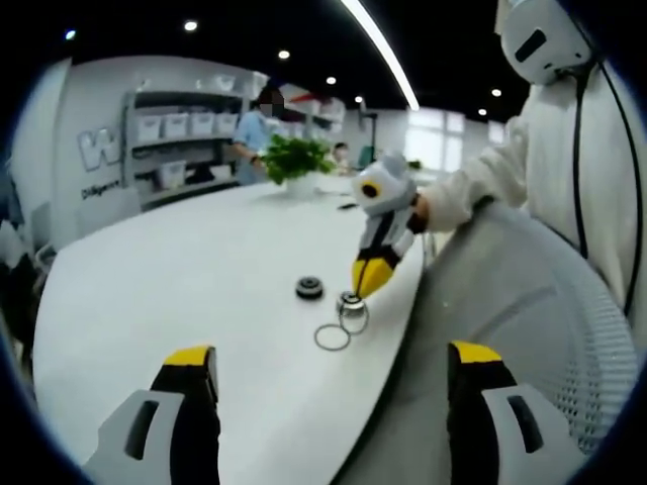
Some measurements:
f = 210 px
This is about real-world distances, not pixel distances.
What is the Euclidean distance between the spot at pixel [262, 73] and the spot at pixel [291, 427]? 409.6 cm.
What is the Euclidean distance between the spot at pixel [470, 174] and the spot at pixel [259, 259]? 43.6 cm.
What is the Euclidean distance between the spot at pixel [275, 299] and the spot at pixel [482, 117]? 569.1 cm.
How far away from the viewer does the spot at pixel [322, 356] sit? 22.1 cm.
Is the spot at pixel [470, 174] at a shallower depth than the spot at pixel [482, 117]? Return a boolean. True
Check if the spot at pixel [275, 299] is closer to camera than the spot at pixel [262, 73]. Return a boolean. True
What is the depth value of the spot at pixel [291, 427]? 13.9 cm.
The spot at pixel [259, 259] — depth? 42.4 cm.
